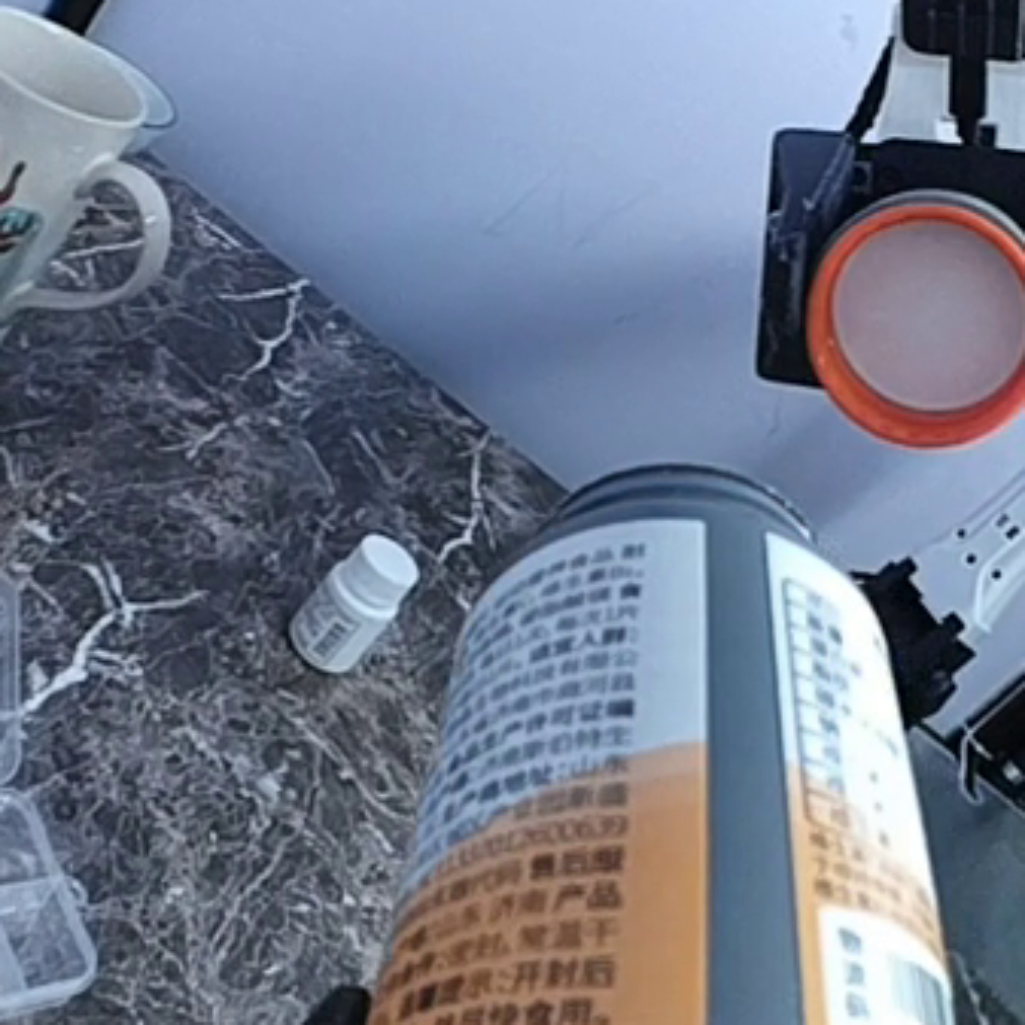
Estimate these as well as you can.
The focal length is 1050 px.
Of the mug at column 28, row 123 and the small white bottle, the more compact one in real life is the small white bottle.
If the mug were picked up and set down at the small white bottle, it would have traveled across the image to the right.
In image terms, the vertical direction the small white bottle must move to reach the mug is up.
